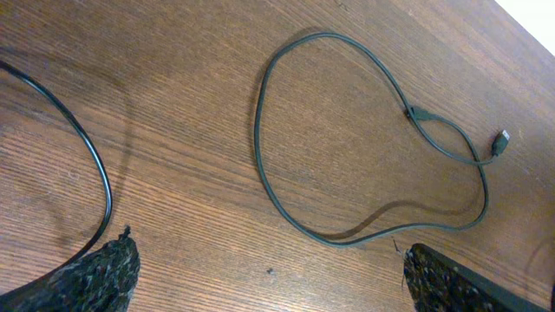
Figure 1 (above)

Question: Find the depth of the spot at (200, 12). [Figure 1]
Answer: Looks like 22.1 centimeters.

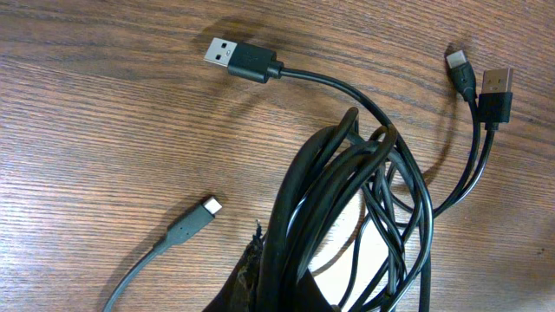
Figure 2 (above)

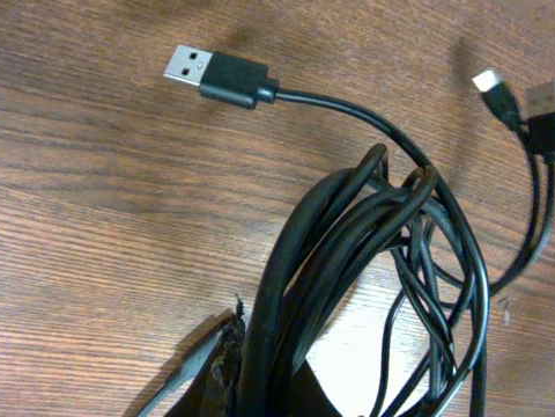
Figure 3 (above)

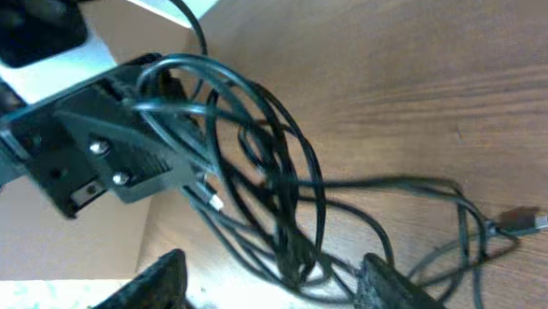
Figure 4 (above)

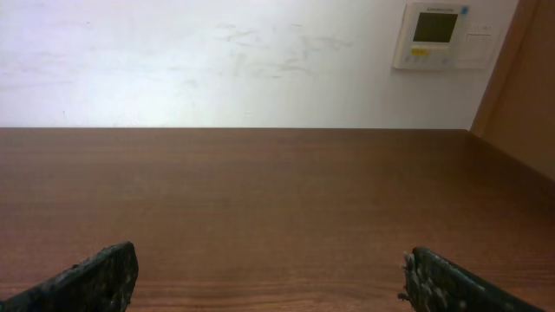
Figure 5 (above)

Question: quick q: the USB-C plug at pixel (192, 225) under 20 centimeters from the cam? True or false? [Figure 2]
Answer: True

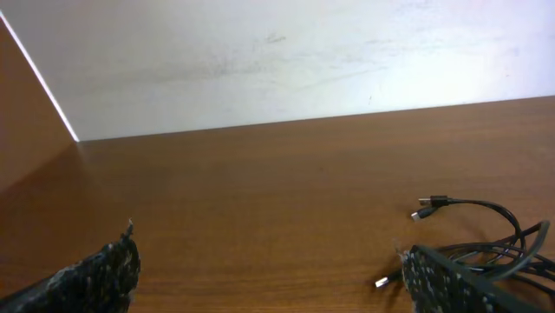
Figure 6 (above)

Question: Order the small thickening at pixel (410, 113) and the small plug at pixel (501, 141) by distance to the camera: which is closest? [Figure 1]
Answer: Closer: the small thickening

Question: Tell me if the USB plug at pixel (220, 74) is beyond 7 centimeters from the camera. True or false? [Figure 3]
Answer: True

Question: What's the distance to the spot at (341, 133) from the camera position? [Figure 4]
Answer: Depth: 36.0 centimeters.

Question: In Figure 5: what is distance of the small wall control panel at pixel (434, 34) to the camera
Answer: 56.9 centimeters, roughly.

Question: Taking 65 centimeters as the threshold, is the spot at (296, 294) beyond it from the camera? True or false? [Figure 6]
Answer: False

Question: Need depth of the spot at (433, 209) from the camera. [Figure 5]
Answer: About 40.3 centimeters from the camera.

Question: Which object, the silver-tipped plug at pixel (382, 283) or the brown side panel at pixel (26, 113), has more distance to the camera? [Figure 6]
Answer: The brown side panel, by depth.

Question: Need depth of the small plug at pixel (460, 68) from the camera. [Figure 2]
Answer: It's 15.7 centimeters away.

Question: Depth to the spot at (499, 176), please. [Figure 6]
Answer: The depth is 37.6 centimeters.

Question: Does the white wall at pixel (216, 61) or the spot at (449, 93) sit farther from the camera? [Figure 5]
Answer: The spot at (449, 93) is further away.

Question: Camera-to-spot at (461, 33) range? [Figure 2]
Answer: 15.7 centimeters.

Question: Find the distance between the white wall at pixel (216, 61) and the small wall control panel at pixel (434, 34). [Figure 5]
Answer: About 44.3 centimeters.

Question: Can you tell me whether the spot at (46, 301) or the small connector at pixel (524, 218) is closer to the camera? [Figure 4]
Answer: The small connector at pixel (524, 218) is nearer.

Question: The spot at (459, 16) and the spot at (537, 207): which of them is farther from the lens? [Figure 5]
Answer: The spot at (459, 16) is further.

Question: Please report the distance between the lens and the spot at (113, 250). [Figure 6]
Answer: Its depth is about 8.1 centimeters.

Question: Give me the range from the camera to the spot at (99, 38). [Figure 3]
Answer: Roughly 13.1 centimeters.

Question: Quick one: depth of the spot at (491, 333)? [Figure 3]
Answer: That's 21.8 centimeters.

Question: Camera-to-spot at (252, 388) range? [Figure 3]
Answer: 6.2 centimeters, roughly.

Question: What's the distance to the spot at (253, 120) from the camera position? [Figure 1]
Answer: About 22.4 centimeters.

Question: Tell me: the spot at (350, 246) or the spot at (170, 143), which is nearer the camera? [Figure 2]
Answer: The spot at (170, 143) is nearer the lens.

